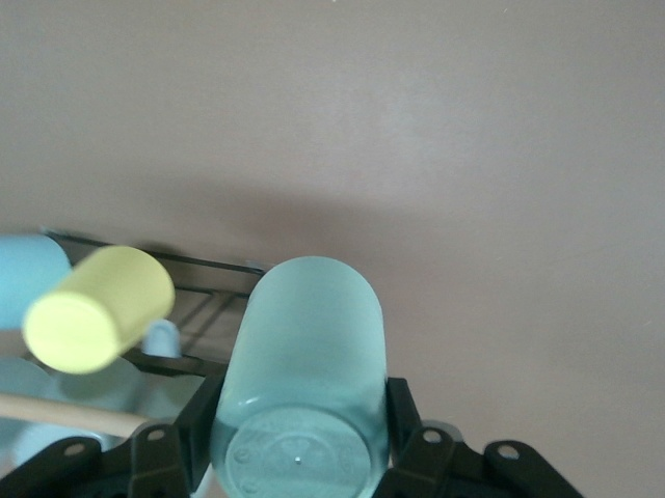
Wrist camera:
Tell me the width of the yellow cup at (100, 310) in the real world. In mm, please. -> 62 mm.
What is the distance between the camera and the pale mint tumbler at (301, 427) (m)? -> 0.118 m.
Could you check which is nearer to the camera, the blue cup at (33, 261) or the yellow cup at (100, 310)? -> The yellow cup.
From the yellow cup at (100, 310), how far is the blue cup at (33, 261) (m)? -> 0.091 m.
